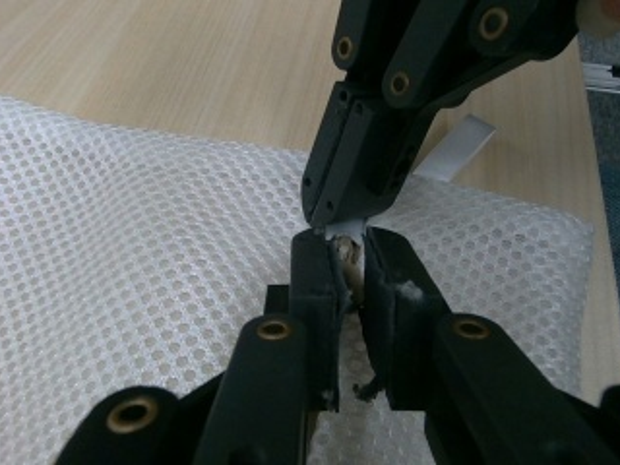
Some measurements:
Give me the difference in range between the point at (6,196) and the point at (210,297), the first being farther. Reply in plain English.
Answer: The point at (6,196) is more remote from the camera than the point at (210,297) by 21 millimetres.
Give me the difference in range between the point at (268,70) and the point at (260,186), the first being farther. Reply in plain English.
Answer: The point at (268,70) is more remote from the camera than the point at (260,186) by 40 millimetres.
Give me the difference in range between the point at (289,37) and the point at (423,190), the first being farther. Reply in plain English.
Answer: The point at (289,37) is more remote from the camera than the point at (423,190) by 56 millimetres.
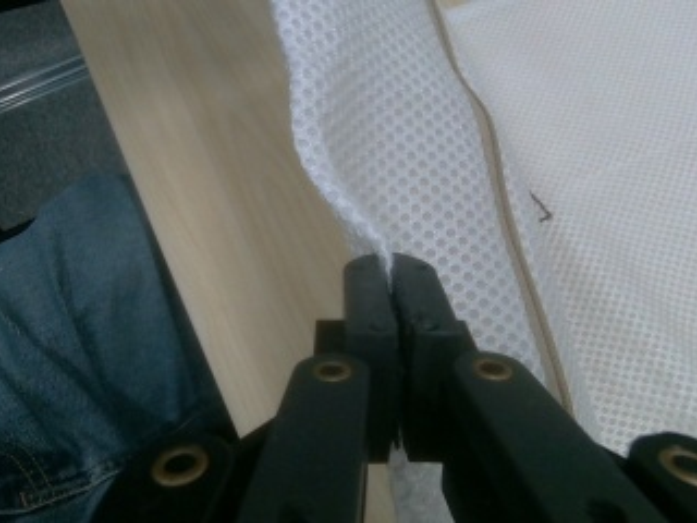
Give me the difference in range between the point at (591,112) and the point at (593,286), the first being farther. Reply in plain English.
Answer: The point at (591,112) is more remote from the camera than the point at (593,286) by 40 millimetres.
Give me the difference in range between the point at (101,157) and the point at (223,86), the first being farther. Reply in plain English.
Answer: The point at (101,157) is more remote from the camera than the point at (223,86) by 855 millimetres.
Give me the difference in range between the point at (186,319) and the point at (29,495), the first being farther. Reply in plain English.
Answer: The point at (186,319) is more remote from the camera than the point at (29,495) by 77 millimetres.
